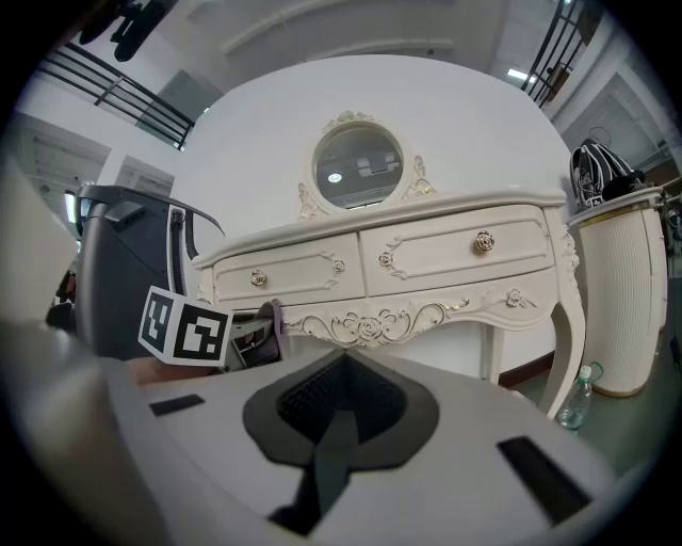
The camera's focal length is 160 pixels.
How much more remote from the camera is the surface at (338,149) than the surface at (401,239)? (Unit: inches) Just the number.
20.0
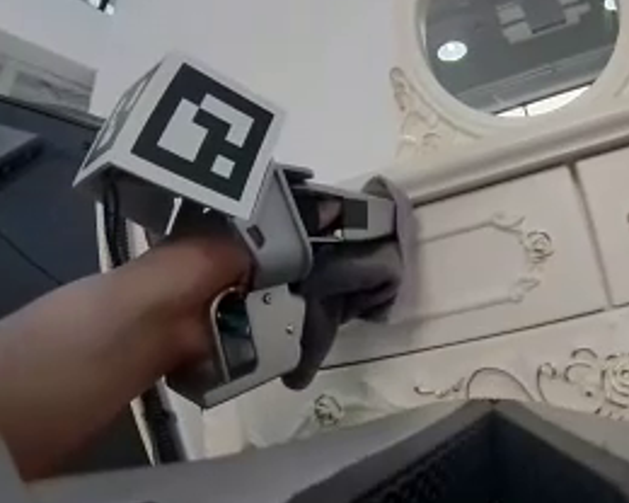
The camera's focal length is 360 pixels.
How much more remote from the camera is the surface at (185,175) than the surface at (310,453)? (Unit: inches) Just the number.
3.1
